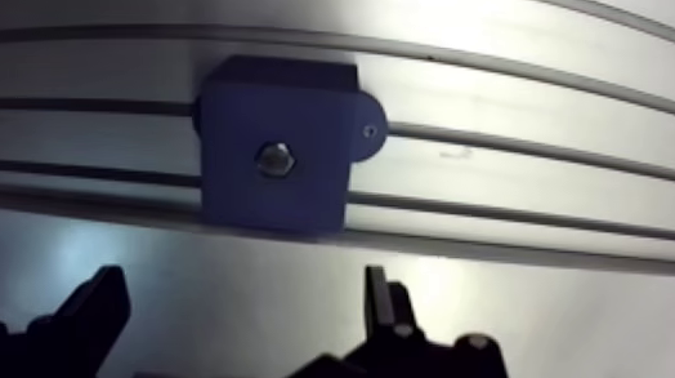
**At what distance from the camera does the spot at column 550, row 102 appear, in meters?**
Around 0.290 m

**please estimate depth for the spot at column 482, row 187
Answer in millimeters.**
Around 316 mm

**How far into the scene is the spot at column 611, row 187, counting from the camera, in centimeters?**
Around 31.3 cm

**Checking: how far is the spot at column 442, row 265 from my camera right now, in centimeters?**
Around 33.1 cm

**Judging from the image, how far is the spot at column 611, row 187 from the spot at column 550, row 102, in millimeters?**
Around 83 mm

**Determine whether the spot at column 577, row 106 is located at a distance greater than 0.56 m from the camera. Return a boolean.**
False

